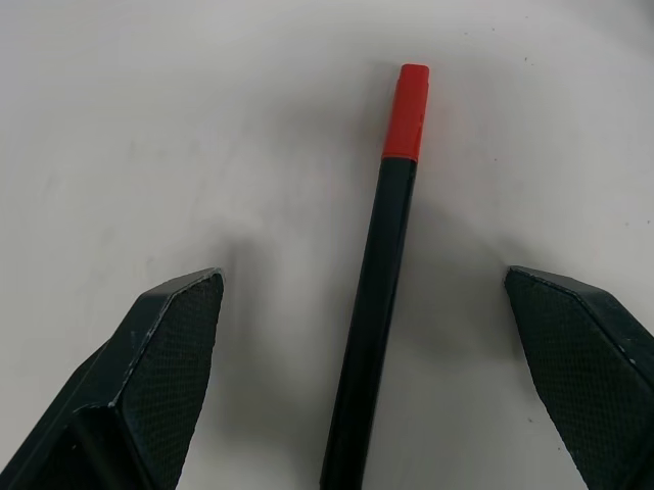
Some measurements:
Operator: What's the camera's distance to the black marker @ x=373, y=296? Reply in plain English.
Robot: 3.9 inches.
Operator: What's the camera's distance to the spot at pixel x=279, y=103? Reply in plain English.
Robot: 5.0 inches.
Operator: What's the camera's distance to the spot at pixel x=571, y=408? Reply in plain English.
Robot: 2.9 inches.
Operator: What's the camera's distance to the spot at pixel x=522, y=224? Reply in plain English.
Robot: 4.2 inches.
Operator: What's the camera's distance to the spot at pixel x=382, y=340? Reply in plain English.
Robot: 3.8 inches.
Operator: What's the camera's distance to the spot at pixel x=341, y=433? Reply in plain English.
Robot: 3.5 inches.
Operator: What's the straight distance from the spot at pixel x=571, y=408 over to the spot at pixel x=279, y=103? Reply in plain English.
Robot: That's roughly 4.4 inches.
